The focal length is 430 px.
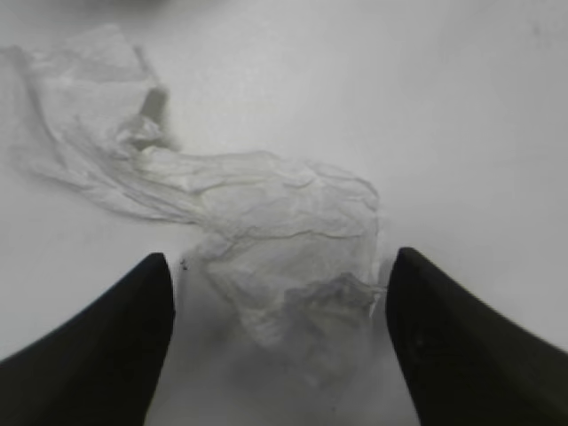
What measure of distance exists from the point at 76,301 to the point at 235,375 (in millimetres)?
54

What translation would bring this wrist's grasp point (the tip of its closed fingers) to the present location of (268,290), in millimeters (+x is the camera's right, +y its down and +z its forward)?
(-4, 2, 4)

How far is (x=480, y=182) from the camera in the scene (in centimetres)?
13.5

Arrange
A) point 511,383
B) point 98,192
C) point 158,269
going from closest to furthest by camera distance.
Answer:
1. point 511,383
2. point 158,269
3. point 98,192

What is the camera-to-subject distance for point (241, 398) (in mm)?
135

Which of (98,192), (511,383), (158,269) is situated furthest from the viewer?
(98,192)

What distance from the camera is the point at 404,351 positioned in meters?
0.106

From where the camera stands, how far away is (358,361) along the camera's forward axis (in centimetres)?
13.2

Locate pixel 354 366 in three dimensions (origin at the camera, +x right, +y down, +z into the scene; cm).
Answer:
(2.1, 5.1, 13.2)

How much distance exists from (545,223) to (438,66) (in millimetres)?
58

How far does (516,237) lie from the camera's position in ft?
0.444

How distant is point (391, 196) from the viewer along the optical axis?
13.5cm

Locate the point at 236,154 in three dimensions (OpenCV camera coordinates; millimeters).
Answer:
(-15, -13, 131)

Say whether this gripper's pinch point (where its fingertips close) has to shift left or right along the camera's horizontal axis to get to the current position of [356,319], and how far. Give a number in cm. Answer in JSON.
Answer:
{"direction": "right", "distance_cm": 2.2}

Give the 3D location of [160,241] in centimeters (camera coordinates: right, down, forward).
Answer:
(-3.9, 1.4, 13.4)

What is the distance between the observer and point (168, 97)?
0.135 metres

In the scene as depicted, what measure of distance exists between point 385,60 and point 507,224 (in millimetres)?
63

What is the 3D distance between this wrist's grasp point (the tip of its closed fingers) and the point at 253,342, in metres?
0.024

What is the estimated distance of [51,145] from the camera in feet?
0.422

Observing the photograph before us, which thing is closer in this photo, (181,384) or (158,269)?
(158,269)

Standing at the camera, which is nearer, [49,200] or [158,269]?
[158,269]

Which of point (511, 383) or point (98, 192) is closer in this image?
point (511, 383)

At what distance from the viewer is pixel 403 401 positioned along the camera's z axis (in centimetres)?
13.5

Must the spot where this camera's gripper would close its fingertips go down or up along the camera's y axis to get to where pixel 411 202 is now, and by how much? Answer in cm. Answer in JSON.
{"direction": "up", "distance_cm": 2.4}

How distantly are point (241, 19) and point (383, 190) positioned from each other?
6.9 centimetres

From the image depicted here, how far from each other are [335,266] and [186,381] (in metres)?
0.059

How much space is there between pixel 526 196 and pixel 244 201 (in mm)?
87
